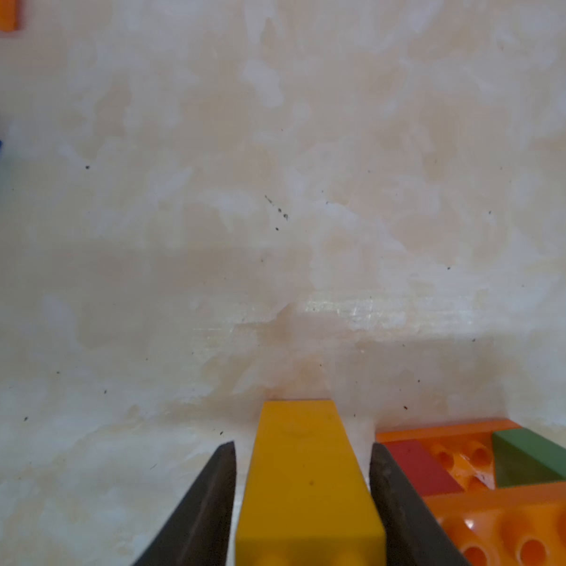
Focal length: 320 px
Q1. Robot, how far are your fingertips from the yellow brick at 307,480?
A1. 1.4 cm.

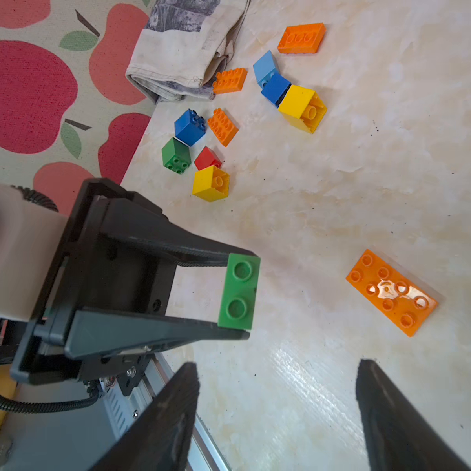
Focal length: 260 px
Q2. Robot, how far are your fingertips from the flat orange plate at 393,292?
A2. 14.7 cm.

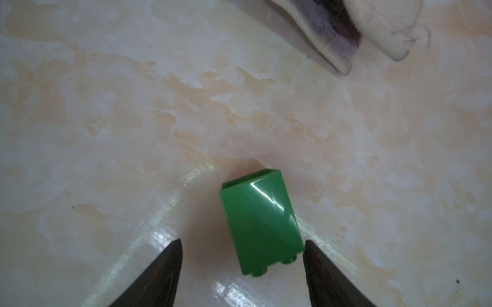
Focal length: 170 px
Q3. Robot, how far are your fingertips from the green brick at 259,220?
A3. 2.3 cm.

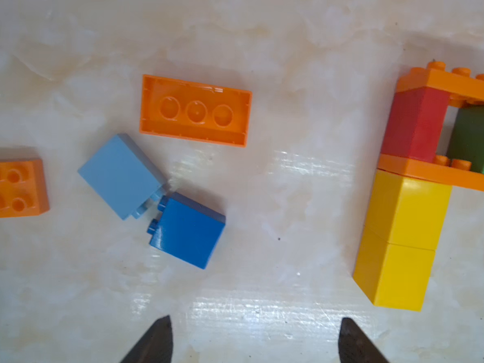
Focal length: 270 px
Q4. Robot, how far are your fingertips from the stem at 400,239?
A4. 11.8 cm.

